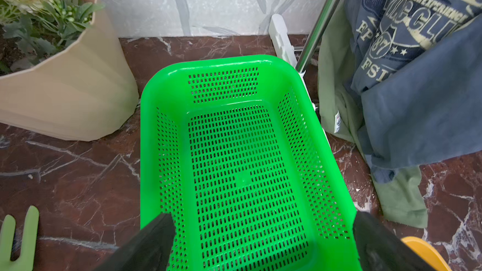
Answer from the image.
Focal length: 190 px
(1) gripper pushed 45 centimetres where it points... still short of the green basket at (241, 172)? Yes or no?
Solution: no
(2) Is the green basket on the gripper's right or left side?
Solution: The green basket lies to the gripper's left.
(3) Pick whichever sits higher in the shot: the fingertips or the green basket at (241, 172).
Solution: The green basket at (241, 172) is higher in the shot.
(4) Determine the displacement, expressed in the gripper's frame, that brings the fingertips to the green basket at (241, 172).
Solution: Move the gripper 4.1 centimetres to the left, 15.2 centimetres down and 20.0 centimetres forward.
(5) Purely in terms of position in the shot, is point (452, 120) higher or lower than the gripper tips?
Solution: Point (452, 120) is higher in the shot.
